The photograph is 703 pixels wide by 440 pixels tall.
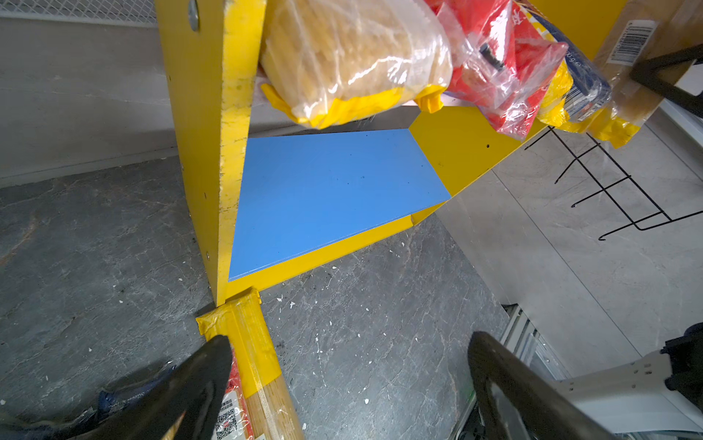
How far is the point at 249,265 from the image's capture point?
1.016ft

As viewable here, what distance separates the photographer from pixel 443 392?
1.627 feet

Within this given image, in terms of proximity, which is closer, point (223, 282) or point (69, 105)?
point (223, 282)

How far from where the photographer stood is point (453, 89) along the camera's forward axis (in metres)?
0.14

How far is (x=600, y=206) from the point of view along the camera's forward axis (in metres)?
0.52

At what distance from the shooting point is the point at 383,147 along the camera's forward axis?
550 mm

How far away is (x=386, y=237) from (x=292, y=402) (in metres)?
0.37

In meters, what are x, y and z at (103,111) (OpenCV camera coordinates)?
(-0.385, -0.140, 0.380)

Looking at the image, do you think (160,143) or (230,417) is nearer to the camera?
(230,417)

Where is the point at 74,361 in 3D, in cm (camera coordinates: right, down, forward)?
(-34.5, 17.8, 30.7)

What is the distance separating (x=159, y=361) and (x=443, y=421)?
495 mm

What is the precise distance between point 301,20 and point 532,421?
0.416ft

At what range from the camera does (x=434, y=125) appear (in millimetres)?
574

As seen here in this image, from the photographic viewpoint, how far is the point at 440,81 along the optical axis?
0.10 meters

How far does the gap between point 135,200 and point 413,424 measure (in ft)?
2.00

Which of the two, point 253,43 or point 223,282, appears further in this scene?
point 223,282

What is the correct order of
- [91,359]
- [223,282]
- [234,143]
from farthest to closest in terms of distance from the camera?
[91,359]
[223,282]
[234,143]

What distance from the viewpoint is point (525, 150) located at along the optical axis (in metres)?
0.58

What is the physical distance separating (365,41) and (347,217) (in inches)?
13.34

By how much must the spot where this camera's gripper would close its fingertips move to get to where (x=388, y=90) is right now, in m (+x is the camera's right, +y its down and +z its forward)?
(0.015, -0.092, -0.002)

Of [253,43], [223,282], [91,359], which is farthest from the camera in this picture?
[91,359]

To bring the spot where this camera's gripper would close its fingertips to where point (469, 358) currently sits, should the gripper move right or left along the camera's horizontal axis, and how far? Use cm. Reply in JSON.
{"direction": "right", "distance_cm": 4.7}

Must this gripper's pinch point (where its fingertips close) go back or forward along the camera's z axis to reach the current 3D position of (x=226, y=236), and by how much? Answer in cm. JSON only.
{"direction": "forward", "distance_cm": 10.1}

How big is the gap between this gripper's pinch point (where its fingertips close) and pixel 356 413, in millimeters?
417

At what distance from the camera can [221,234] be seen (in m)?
0.19

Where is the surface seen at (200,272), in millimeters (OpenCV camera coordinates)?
(-251, 99, 409)

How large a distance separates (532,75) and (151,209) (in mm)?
533
